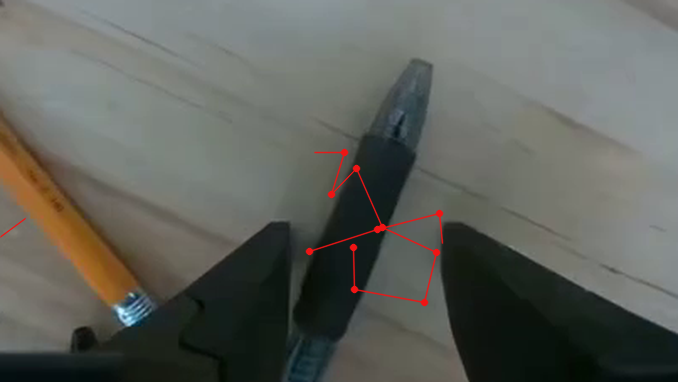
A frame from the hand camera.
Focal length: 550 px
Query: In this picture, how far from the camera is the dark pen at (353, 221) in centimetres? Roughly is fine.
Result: The dark pen at (353, 221) sits about 10cm away.
